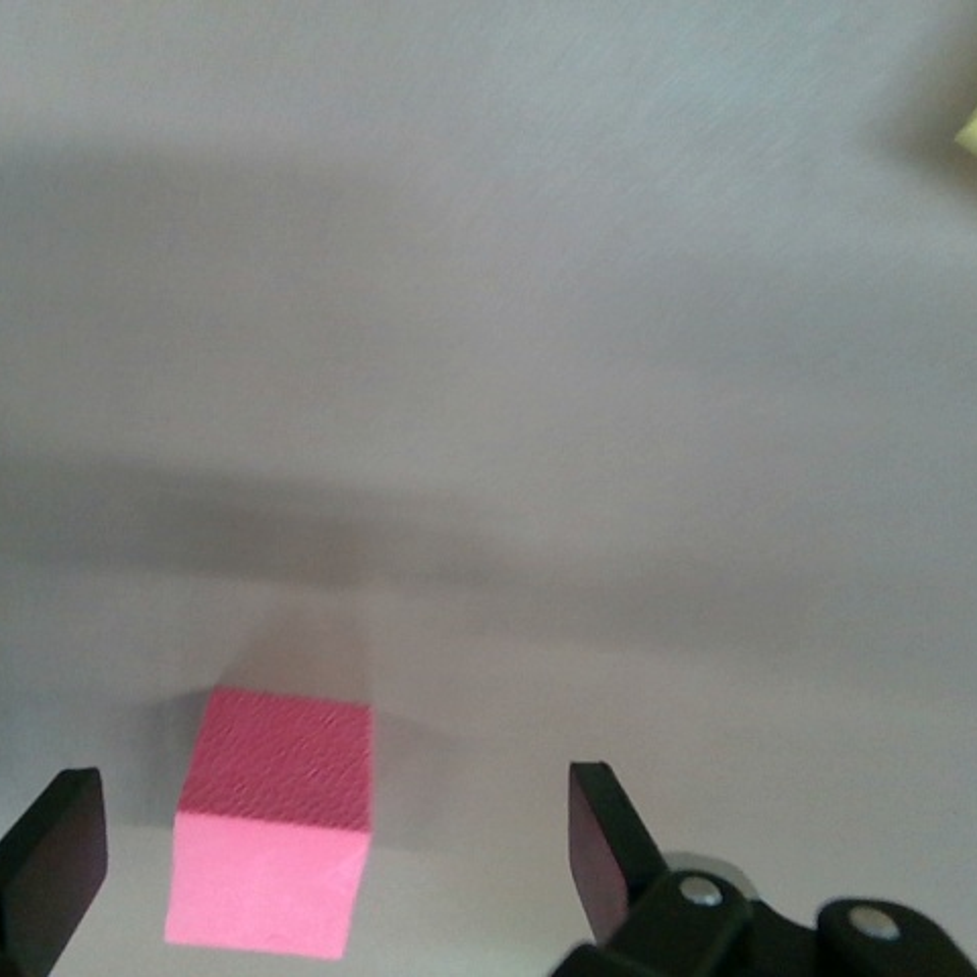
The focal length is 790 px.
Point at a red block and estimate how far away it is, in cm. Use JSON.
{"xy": [273, 813], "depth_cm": 23.4}
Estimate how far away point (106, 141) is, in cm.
21.0
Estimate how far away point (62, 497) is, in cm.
25.2
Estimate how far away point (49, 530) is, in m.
0.257
